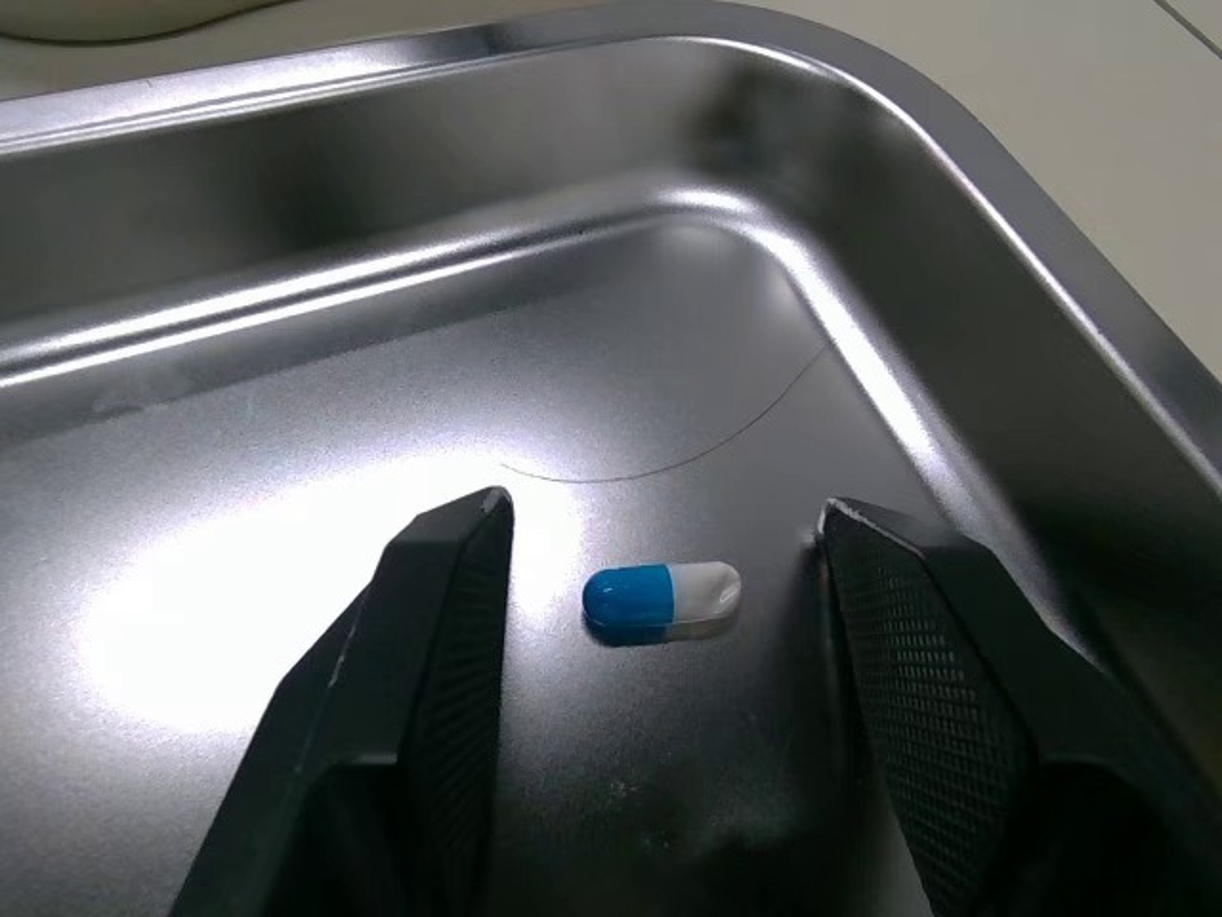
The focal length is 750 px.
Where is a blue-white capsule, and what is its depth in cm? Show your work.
Location: (655, 602)
Endpoints: (585, 611), (739, 594)
Apparent span = sqrt((739 - 585)^2 + (611 - 594)^2) = 155 px
True span ≈ 2.0 cm
Depth = focal length * true span / apparent span = 750 * 2.0 / 155 = 9.7 cm
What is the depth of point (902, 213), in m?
0.115
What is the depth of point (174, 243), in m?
0.109
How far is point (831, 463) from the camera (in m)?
0.112
